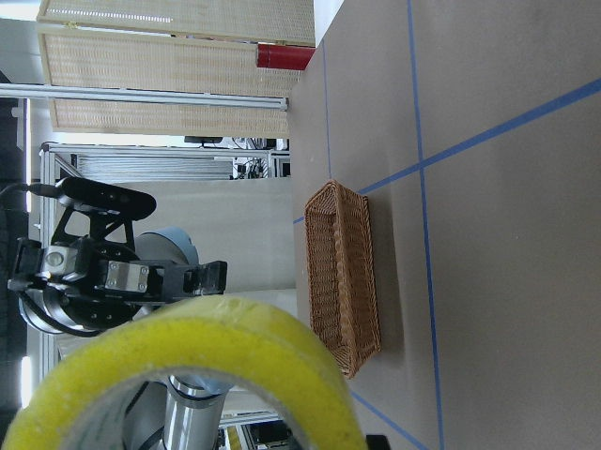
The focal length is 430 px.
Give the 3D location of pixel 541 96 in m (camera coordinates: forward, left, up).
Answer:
(0.389, -0.217, 0.115)

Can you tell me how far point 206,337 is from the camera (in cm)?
10.6

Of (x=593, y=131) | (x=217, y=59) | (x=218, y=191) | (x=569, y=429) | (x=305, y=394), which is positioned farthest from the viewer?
(x=218, y=191)

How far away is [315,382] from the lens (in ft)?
0.358

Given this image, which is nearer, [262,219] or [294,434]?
[294,434]

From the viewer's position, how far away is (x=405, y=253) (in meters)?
0.649

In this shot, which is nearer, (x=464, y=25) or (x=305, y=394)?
(x=305, y=394)

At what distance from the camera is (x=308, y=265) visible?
94.1 cm

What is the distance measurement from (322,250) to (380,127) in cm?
32.6

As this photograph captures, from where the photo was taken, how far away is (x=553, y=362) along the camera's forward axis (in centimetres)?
38.5

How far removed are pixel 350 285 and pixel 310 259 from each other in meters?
0.230

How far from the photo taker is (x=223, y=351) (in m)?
0.105

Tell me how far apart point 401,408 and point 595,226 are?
44.7cm

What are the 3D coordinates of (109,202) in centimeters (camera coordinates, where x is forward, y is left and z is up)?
(40.8, 18.0, 2.0)

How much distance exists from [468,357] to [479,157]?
23.2cm

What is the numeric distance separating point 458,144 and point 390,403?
43.9 centimetres

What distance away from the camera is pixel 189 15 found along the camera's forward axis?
1.729 meters

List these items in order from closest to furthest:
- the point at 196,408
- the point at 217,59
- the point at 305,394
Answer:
the point at 305,394
the point at 196,408
the point at 217,59

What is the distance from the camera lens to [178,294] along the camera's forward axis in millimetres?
363

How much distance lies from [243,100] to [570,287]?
1.135m

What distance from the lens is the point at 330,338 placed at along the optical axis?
90.4 centimetres

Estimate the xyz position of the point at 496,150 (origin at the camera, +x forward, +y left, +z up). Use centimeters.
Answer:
(45.0, -20.3, 7.6)
